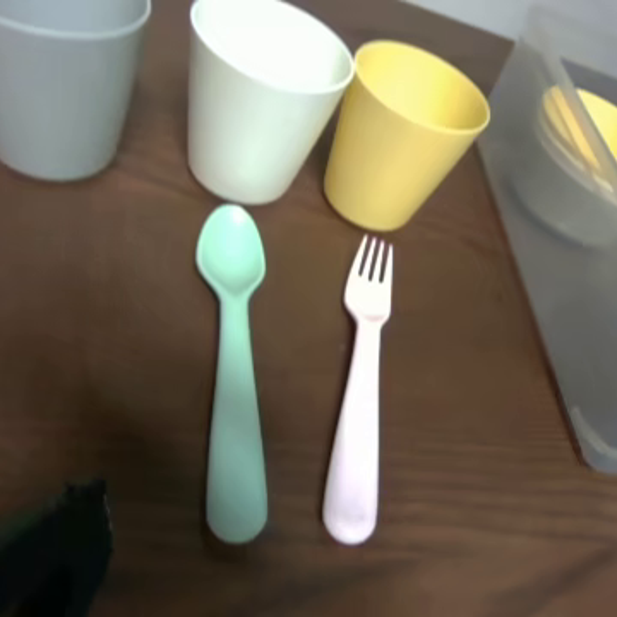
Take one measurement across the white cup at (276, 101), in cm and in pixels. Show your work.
Real size: about 7.0 cm
Endpoints: (189, 101), (336, 101)
Size in pixels = 336 - 189 = 147 px
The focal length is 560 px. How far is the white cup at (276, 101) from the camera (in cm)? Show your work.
Distance = focal length * real size / size in pixels = 560 * 7.0 / 147 = 26.7 cm
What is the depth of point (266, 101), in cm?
24.3
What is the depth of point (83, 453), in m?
0.199
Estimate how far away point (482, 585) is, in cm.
22.7
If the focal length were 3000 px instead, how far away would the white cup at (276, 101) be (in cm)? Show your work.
Distance = focal length * real size / size in pixels = 3000 * 7.0 / 147 = 142.9 cm
